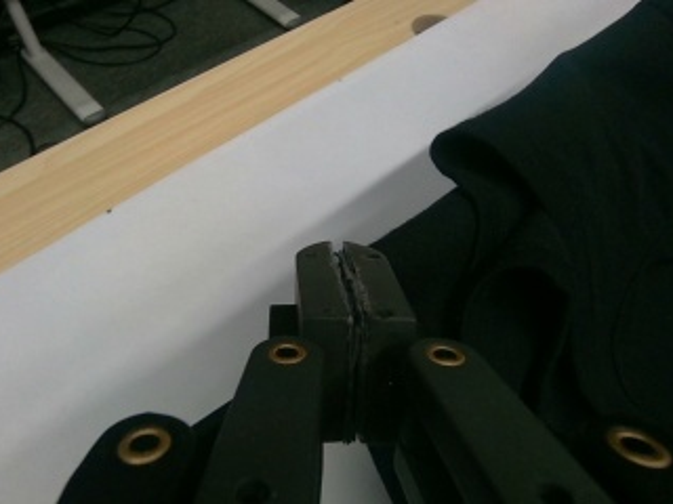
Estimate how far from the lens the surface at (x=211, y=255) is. The distance between the lens and the surface at (x=211, y=255) is 262 mm.
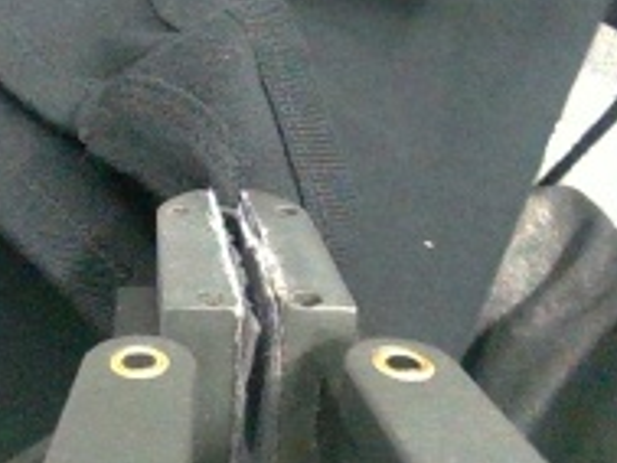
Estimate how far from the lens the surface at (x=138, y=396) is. The distance between the lens and the surface at (x=138, y=396) is 66 mm.
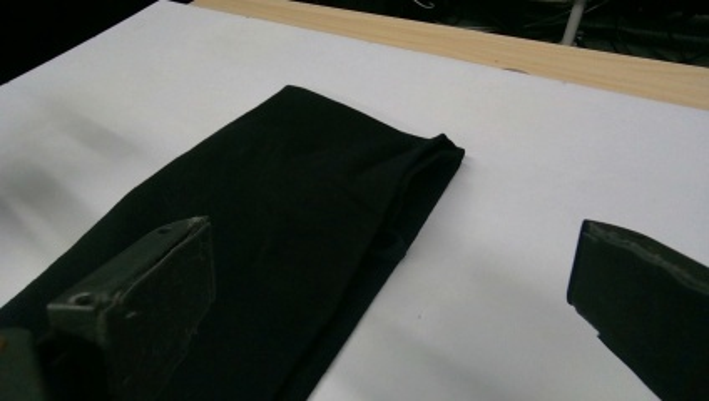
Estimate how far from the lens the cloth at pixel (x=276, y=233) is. The distance between the lens and the cloth at pixel (x=276, y=233) is 231 mm.
